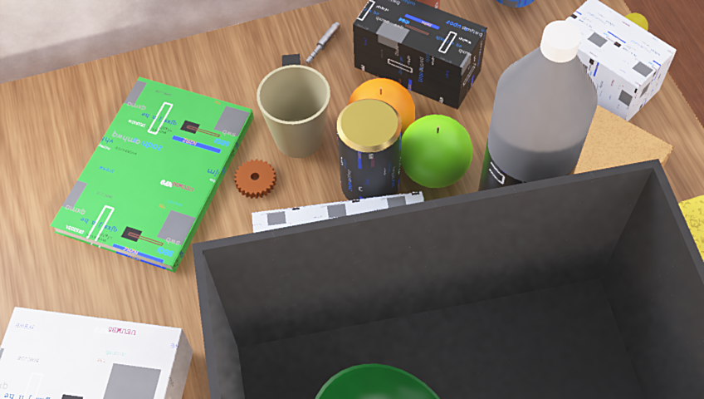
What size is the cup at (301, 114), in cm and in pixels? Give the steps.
Actual size ≈ 10.1 cm
Endpoints: (281, 67), (317, 149)
Size in the image = √((317 − 281)² + (149 − 67)²) = 90 px
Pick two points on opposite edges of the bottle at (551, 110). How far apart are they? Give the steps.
Actual size ≈ 8.5 cm
Endpoints: (494, 100), (592, 118)
Size in the image = √((592 − 494)² + (118 − 100)²) = 100 px
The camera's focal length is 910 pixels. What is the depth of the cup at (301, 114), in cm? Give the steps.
Depth = focal length × actual size / size in the image = 910 × 10.1 / 90 = 102.1 cm
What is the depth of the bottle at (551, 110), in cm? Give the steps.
Depth = focal length × actual size / size in the image = 910 × 8.5 / 100 = 77.3 cm
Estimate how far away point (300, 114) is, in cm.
106.8
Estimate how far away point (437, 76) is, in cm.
104.6
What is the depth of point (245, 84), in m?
1.107
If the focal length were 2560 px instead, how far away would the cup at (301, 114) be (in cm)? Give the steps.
Depth = focal length × actual size / size in the image = 2560 × 10.1 / 90 = 287.3 cm
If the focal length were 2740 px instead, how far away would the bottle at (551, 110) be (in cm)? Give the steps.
Depth = focal length × actual size / size in the image = 2740 × 8.5 / 100 = 232.9 cm
